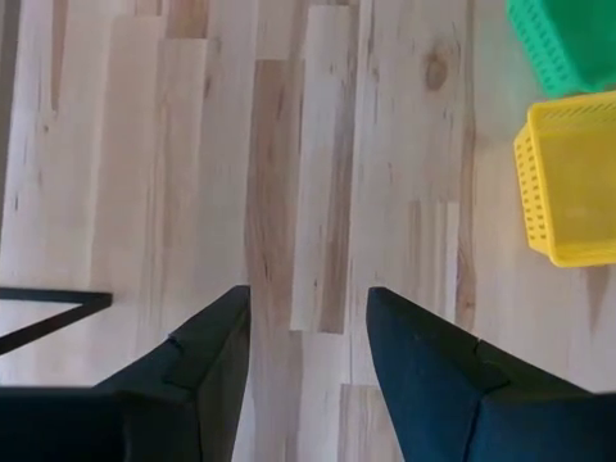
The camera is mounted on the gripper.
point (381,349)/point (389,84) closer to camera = Point (381,349)
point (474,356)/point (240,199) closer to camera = Point (474,356)
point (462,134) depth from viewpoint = 0.355 m
